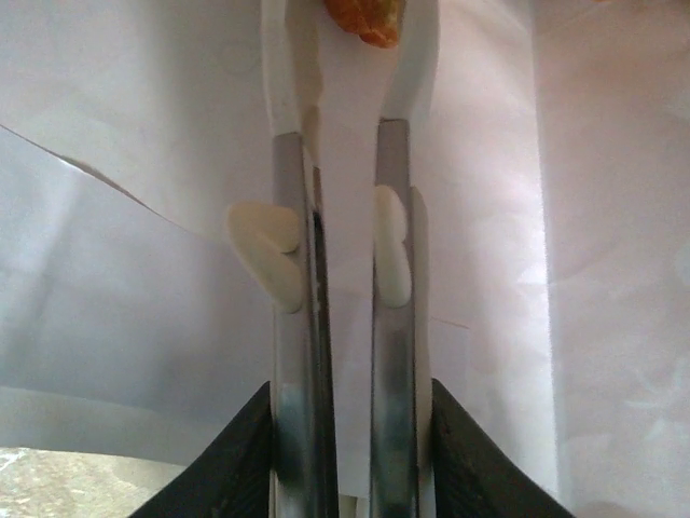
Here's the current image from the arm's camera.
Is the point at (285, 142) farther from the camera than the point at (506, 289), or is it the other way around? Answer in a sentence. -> The point at (506, 289) is deeper.
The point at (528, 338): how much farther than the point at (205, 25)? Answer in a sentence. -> My estimate is 13.3 cm.
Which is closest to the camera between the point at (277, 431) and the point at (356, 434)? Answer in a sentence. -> It's the point at (277, 431).
